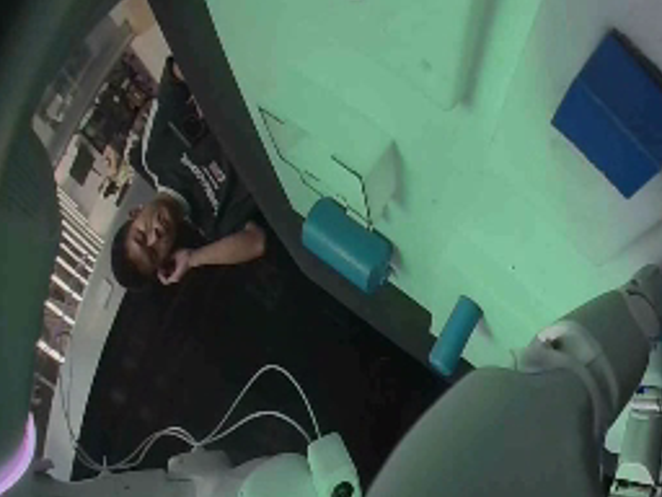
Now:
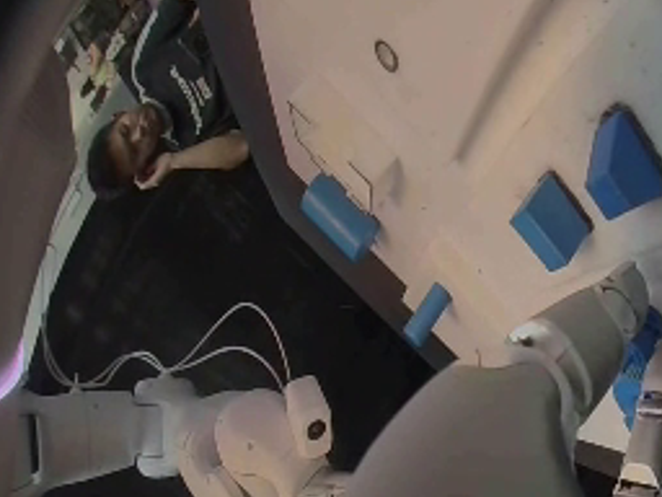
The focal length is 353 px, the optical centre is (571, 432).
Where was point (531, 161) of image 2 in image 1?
[573, 36]
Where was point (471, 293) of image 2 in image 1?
[506, 299]
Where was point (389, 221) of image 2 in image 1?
[399, 235]
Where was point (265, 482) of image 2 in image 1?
out of view
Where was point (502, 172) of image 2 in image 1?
[529, 77]
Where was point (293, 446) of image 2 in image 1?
out of view
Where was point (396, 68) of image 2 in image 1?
out of view
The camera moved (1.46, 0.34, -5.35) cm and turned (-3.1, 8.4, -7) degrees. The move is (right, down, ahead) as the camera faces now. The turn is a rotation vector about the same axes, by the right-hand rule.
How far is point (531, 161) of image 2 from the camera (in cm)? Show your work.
In image 1: (573, 36)
Lens distortion: too large to triangulate
Estimated depth ≈ 10.5 cm
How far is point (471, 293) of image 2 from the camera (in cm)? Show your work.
In image 1: (506, 299)
Lens distortion: too large to triangulate
Estimated depth ≈ 23.0 cm
